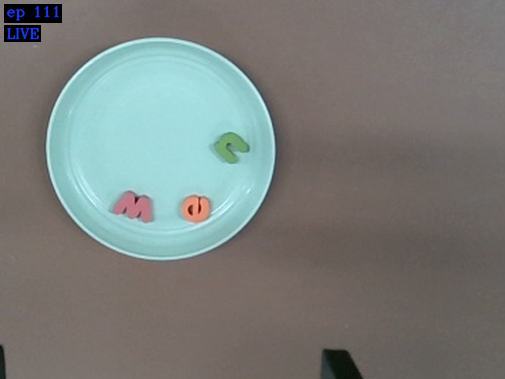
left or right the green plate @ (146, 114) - Left.
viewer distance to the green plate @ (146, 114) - 477 mm.
